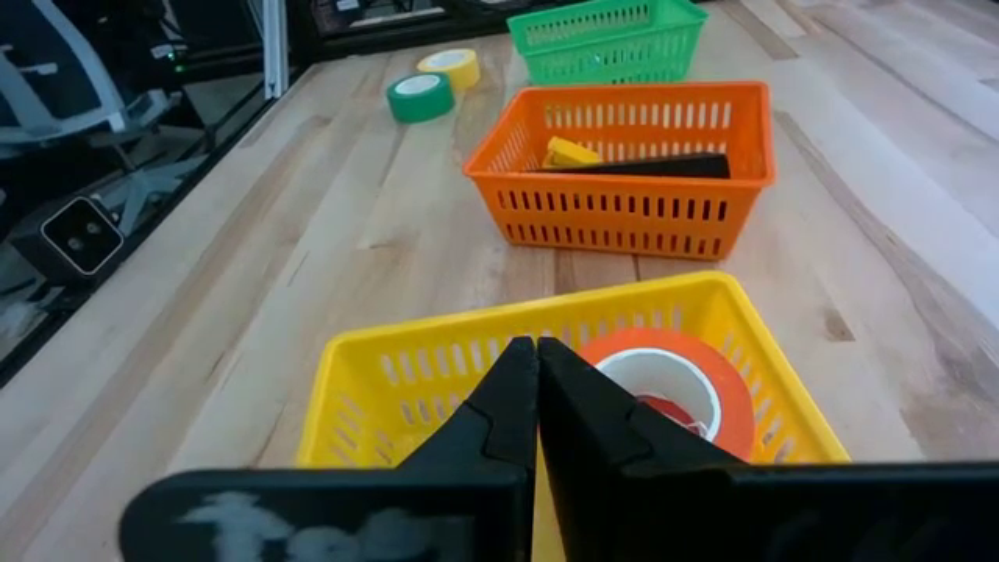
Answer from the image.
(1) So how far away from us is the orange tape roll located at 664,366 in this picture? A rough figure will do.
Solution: 17 cm
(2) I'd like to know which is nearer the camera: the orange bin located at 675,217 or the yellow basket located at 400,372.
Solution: The yellow basket
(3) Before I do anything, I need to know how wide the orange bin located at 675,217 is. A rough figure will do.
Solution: 15 cm
